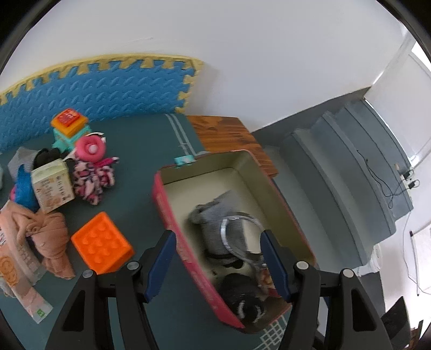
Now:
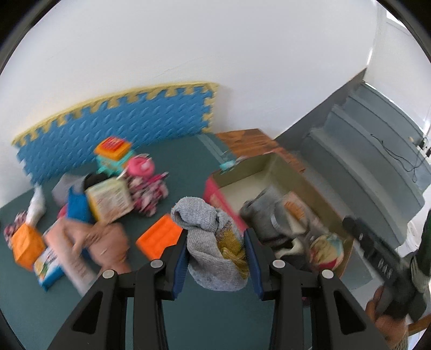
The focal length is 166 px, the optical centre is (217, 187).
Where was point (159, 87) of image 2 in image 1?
[135, 57]
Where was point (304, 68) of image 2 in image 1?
[305, 67]
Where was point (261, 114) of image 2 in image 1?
[245, 104]
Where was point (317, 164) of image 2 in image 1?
[294, 165]
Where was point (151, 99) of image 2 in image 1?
[124, 69]
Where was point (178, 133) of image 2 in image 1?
[147, 109]
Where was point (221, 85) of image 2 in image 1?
[207, 64]
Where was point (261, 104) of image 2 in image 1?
[248, 93]
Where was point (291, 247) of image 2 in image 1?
[240, 267]
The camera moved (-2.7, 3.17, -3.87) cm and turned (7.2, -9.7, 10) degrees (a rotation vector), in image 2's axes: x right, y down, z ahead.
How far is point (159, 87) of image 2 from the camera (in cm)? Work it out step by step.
Same point in image 1: (135, 57)
Lens distortion: too large to triangulate
Depth ≈ 31.8 cm
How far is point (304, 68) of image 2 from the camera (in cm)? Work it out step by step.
Same point in image 1: (305, 67)
Lens distortion: too large to triangulate
Depth ≈ 49.5 cm
